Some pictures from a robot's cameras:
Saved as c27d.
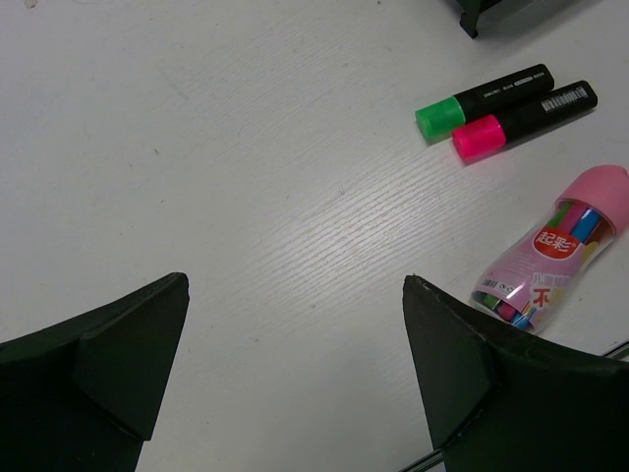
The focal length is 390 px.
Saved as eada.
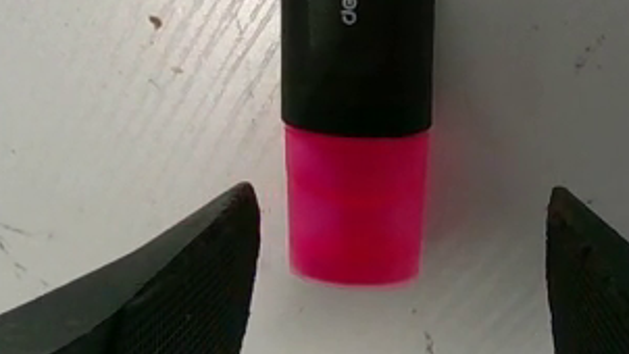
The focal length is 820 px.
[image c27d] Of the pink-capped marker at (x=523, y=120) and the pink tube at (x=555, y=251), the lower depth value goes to the pink tube.
